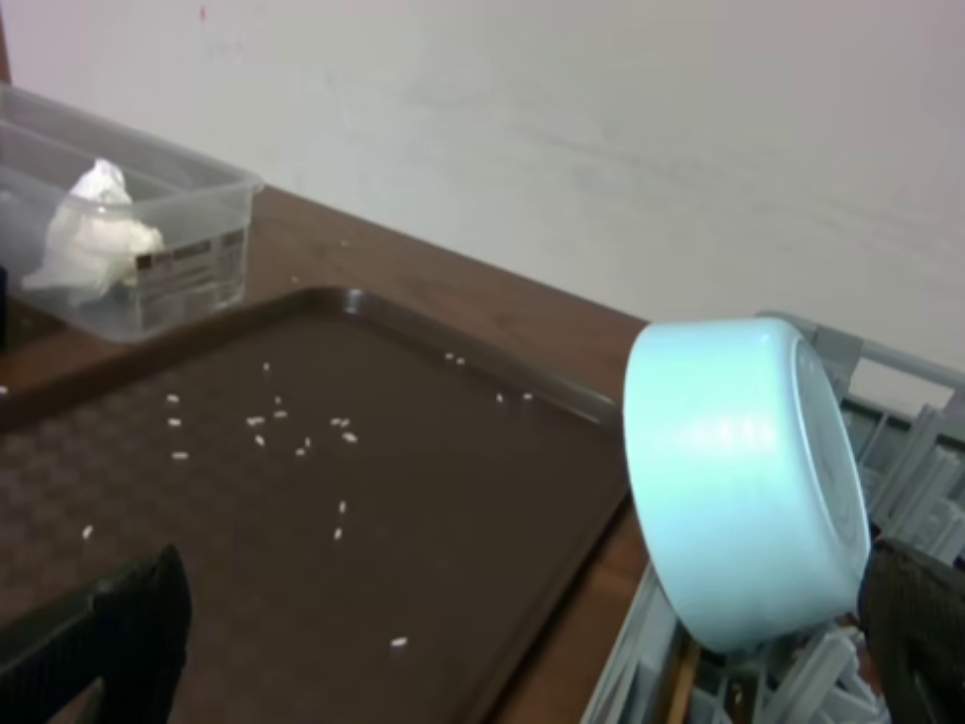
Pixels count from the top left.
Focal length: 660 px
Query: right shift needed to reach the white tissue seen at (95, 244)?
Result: No.
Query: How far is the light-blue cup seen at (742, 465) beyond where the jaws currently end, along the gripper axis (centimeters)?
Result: Roughly 8.4 cm.
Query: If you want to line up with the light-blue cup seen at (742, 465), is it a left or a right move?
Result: Right.
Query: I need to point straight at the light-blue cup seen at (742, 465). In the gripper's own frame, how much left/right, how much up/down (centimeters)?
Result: 6.0 cm right, 3.3 cm down.
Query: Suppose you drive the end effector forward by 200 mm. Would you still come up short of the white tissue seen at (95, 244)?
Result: Yes.
